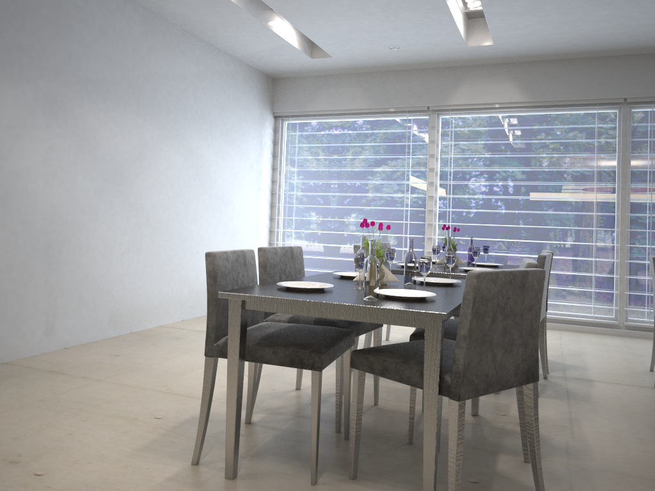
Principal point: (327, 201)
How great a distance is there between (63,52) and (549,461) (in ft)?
11.6

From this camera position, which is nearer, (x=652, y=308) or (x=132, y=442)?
(x=132, y=442)

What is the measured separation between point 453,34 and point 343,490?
12.5 ft

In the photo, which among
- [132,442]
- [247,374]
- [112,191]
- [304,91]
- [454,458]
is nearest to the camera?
[454,458]

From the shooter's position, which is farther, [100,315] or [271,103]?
[271,103]

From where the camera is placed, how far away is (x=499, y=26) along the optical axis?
4.48m

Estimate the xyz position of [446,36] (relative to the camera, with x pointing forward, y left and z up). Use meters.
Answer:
(4.76, -1.00, 1.39)

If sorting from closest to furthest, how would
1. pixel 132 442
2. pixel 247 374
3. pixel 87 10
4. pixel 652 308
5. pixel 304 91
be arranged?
1. pixel 132 442
2. pixel 247 374
3. pixel 87 10
4. pixel 652 308
5. pixel 304 91

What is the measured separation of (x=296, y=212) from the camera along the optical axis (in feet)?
20.9

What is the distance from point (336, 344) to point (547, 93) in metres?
4.10

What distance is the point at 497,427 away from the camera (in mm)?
2535

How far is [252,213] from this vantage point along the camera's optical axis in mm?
5997

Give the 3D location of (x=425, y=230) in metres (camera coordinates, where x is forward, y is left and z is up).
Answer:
(5.82, -1.00, -0.30)

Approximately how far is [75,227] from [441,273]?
7.92 ft

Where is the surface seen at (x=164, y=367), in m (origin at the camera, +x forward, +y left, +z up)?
(3.32, 0.96, -0.98)

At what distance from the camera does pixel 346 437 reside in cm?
232

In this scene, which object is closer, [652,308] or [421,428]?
[421,428]

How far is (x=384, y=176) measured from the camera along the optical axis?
6.01 m

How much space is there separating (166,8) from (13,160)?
1742 millimetres

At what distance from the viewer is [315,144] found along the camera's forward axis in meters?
6.33

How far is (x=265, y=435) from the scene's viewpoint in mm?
2336

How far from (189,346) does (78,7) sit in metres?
2.40

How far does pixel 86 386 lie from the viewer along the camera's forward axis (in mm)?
2904
